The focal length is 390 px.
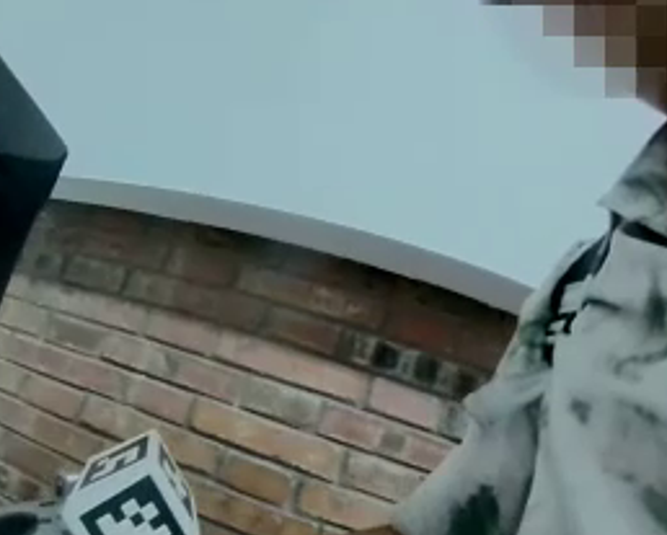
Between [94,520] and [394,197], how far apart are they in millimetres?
497

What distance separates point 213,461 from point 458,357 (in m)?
0.42

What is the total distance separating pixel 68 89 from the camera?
0.54m

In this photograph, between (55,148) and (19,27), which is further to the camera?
(19,27)

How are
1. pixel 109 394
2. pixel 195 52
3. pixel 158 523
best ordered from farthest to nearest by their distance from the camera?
pixel 195 52
pixel 109 394
pixel 158 523

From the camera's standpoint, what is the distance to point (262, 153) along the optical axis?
1.768 feet

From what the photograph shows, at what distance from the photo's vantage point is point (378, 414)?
23.52 inches

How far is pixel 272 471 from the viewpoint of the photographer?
1.752 ft

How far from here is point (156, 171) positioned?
20.04 inches

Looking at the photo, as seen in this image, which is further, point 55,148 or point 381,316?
point 381,316

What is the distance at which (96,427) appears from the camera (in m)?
0.49

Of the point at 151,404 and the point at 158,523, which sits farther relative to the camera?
the point at 151,404

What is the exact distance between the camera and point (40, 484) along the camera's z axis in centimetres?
43.6

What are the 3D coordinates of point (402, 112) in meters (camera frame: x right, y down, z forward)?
(0.106, -0.220, 0.605)

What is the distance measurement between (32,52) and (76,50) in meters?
0.10

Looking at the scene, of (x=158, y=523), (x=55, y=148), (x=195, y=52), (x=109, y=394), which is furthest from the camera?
(x=195, y=52)

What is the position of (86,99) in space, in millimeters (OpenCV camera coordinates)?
(-357, -291, 532)

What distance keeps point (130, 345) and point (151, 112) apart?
0.37m

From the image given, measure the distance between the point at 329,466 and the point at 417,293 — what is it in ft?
1.00

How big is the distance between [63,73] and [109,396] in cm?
56.9

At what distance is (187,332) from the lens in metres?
0.58

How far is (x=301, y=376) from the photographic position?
595 millimetres

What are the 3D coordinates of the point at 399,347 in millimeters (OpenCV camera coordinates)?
(105, 120, 641)
